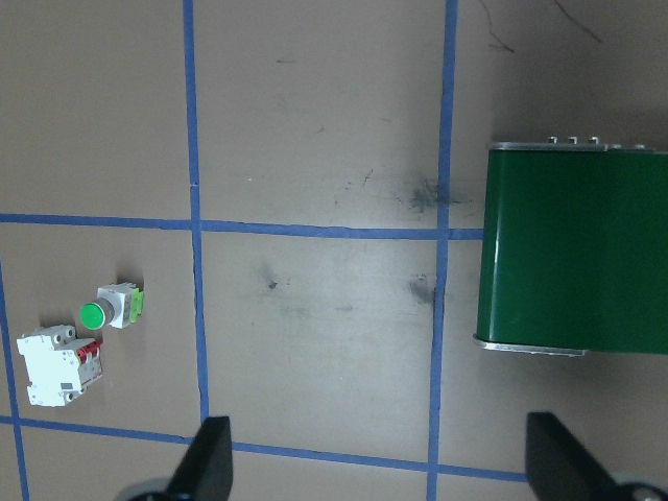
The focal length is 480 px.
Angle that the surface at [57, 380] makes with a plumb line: 88°
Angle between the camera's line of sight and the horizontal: 76°
